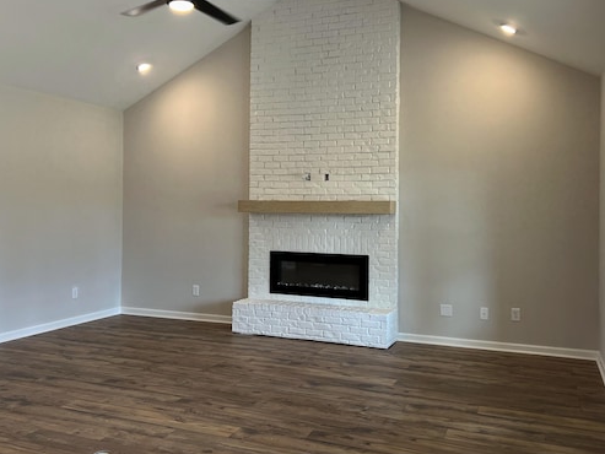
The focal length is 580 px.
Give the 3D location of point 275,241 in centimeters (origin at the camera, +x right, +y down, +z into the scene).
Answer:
(-30, 15, 649)

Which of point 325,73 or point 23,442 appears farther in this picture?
point 325,73

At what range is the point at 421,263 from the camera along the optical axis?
598 cm

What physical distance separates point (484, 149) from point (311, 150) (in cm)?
178

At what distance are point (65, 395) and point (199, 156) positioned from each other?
3.45 metres

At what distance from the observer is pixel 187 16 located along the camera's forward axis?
5862 millimetres

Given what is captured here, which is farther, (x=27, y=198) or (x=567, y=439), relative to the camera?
(x=27, y=198)

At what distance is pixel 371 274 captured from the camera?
609cm

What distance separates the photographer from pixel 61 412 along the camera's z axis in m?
3.89

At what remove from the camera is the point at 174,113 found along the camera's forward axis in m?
7.07

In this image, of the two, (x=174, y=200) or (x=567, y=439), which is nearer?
(x=567, y=439)

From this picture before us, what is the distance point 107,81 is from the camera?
6.48 meters

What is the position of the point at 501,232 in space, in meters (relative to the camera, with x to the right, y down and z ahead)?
(1.92, 0.05, 5.68)

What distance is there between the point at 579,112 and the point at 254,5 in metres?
3.48

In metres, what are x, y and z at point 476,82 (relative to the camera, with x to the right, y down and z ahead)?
(1.70, -1.41, 5.72)

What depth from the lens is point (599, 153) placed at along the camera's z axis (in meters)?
5.34

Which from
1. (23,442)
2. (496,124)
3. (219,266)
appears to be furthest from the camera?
(219,266)

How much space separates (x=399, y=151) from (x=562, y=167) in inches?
60.6

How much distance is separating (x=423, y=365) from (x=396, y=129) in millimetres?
2358

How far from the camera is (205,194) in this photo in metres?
6.96

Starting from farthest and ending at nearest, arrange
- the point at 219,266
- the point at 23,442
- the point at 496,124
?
the point at 219,266 → the point at 496,124 → the point at 23,442

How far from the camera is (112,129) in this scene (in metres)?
7.21

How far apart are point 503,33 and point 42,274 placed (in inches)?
207
